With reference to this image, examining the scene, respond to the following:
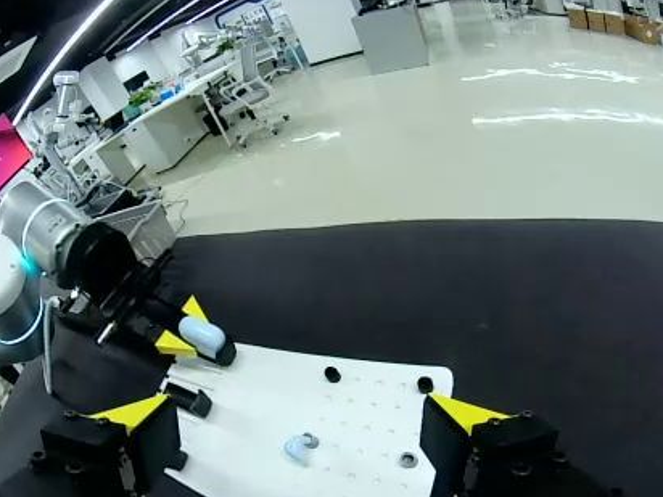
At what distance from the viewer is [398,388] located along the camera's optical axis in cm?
25.4

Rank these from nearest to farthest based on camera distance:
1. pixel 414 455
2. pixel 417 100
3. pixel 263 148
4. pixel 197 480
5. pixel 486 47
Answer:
1. pixel 414 455
2. pixel 197 480
3. pixel 417 100
4. pixel 263 148
5. pixel 486 47

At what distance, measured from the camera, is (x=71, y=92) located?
1.899m

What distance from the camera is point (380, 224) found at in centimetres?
41.1

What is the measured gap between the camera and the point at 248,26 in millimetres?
4186

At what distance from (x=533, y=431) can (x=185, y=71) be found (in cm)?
512.7

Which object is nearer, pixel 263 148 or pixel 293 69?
pixel 263 148

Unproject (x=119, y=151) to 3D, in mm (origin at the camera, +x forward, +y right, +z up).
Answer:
(3753, -2749, 1353)

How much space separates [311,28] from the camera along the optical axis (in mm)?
4279

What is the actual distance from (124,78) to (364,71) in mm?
4182

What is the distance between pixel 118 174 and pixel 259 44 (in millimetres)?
2702

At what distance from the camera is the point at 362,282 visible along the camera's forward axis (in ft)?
1.164

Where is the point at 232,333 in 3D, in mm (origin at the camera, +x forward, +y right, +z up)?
(360, -110, -94)

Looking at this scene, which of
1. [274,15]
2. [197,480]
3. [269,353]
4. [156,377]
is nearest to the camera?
[197,480]

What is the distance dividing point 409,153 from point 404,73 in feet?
6.215

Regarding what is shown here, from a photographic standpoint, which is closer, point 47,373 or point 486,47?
point 47,373

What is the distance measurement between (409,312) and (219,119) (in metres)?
3.607

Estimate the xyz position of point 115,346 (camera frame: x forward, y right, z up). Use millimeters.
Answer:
(411, -316, -138)

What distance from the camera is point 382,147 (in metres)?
2.218

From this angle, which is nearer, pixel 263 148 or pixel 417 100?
pixel 417 100

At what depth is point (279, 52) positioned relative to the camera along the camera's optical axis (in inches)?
178.98

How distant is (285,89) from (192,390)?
15.536 feet

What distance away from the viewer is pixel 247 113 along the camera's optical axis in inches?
126.42
